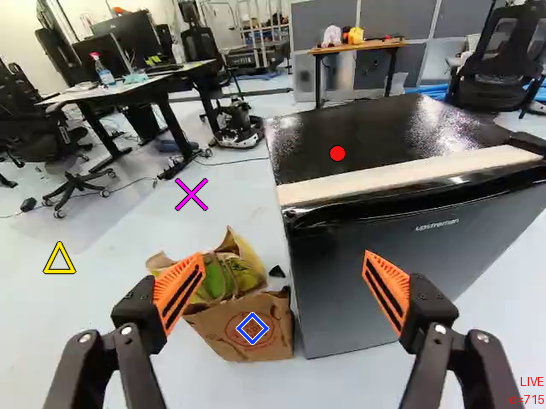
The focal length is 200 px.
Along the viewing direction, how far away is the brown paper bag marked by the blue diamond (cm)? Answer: 72.3 cm
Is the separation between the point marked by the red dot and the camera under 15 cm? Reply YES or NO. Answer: NO
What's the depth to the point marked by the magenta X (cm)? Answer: 170.2 cm
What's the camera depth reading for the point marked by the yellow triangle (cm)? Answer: 135.5 cm
